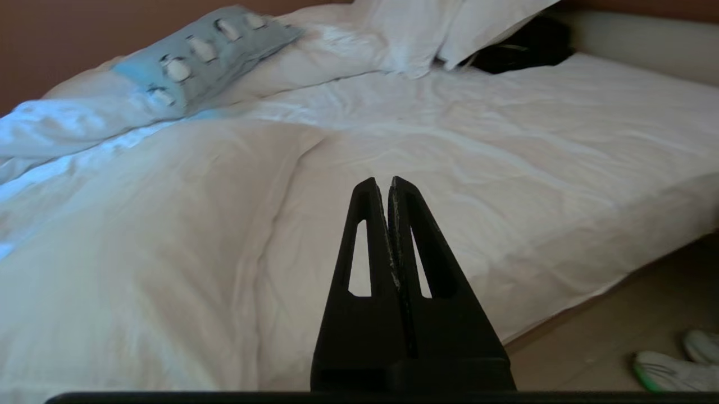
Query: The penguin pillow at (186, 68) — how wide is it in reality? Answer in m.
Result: 0.241 m
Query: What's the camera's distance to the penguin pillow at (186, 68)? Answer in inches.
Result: 45.8 in
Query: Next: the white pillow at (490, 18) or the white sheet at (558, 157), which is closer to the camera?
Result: the white sheet
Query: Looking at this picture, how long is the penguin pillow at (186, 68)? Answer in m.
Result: 0.515 m
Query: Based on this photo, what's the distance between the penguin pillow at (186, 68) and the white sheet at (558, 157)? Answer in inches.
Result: 44.1 in
